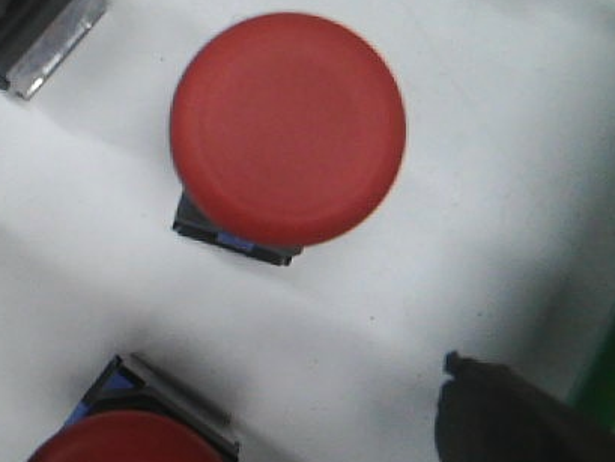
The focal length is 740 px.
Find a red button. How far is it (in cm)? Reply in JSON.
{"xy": [286, 130], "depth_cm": 11.7}
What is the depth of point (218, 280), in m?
0.190
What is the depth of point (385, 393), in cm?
19.0
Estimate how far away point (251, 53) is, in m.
0.117
